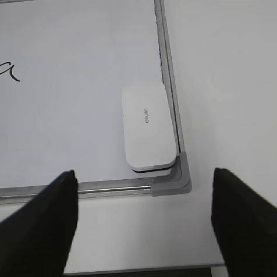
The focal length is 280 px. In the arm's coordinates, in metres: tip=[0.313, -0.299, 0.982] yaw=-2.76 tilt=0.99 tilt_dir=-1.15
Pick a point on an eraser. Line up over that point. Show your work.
Eraser: pixel (146, 126)
Spot straight below the gripper: (152, 260)
Error right in the picture ≈ -0.002 m
Error up in the picture ≈ 0.146 m
Picture right, in the arm's axes = (cos(yaw), sin(yaw)) = (cos(-2.76), sin(-2.76)) = (-0.928, -0.372)
Picture up, in the arm's axes = (-sin(yaw), cos(yaw)) = (0.372, -0.928)
Move = error right * picture right + error up * picture up = -0.002 * (-0.928, -0.372) + 0.146 * (0.372, -0.928) = (0.056, -0.135) m
New position = tip + move = (0.313, -0.299) + (0.056, -0.135) = (0.369, -0.434) m
Length of the move = sqrt(0.056^2 + (-0.135)^2) = 0.146 m
Already lined up (within 0.02 m)? 0.146 >= 0.02, so no
